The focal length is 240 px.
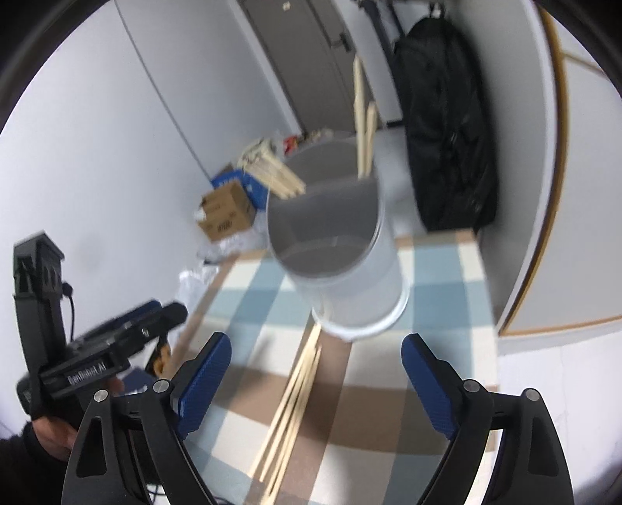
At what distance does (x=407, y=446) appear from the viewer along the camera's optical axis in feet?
0.50

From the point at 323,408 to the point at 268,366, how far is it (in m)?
0.09

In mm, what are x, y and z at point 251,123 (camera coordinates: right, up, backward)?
(-540, 1205, -1635)

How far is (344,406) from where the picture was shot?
20.1cm

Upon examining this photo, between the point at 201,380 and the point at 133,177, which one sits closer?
the point at 201,380

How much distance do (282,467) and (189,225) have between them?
124.4 cm

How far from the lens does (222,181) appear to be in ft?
4.16

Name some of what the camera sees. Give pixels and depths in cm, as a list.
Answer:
- holder (349, 288): 19.3 cm
- loose chopsticks (296, 396): 22.3 cm

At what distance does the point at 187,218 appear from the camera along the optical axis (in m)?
1.13

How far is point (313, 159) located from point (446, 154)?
0.24 meters

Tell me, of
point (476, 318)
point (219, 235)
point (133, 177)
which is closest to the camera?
point (476, 318)

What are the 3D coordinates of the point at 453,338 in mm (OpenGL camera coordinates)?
(136, -67, -206)

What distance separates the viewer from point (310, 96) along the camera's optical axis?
77.05 inches

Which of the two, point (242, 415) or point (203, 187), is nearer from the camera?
point (242, 415)

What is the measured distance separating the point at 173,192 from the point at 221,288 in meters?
0.97

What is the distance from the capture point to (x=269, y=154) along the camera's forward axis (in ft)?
0.71

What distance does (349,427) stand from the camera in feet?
0.61

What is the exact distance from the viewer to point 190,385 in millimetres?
71
